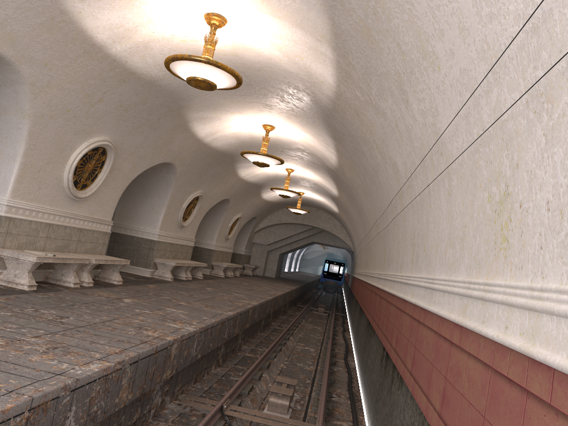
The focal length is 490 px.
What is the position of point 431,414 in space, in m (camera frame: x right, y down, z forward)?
(0.93, 1.27, 3.11)

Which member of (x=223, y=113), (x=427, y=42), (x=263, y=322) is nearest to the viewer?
(x=427, y=42)

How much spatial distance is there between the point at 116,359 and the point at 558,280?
372 centimetres

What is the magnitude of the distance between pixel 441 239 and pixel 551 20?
2.16 meters

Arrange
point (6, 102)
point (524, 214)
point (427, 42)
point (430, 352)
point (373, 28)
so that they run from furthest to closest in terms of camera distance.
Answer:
1. point (6, 102)
2. point (373, 28)
3. point (430, 352)
4. point (427, 42)
5. point (524, 214)

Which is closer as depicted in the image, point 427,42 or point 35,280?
point 427,42

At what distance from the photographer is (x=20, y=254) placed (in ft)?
23.1

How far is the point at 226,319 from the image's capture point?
27.3 ft

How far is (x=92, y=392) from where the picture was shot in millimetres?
3860

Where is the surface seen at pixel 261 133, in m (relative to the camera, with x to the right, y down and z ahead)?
(-0.54, -1.91, 11.83)

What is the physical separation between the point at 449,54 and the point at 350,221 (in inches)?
608

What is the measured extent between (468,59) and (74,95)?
6.26 metres

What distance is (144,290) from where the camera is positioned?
31.8 feet

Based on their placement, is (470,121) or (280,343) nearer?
(470,121)

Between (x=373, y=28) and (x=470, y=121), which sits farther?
(x=373, y=28)

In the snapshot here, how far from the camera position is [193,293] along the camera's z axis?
11061 millimetres

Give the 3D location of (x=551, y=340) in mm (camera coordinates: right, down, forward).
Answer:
(873, 418, 1608)

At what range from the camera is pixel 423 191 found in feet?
14.5

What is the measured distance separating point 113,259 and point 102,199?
1.25 meters

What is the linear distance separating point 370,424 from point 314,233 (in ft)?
64.8

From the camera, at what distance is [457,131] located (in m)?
3.08

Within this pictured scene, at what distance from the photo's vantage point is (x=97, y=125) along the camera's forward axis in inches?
326

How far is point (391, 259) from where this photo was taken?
7.05m
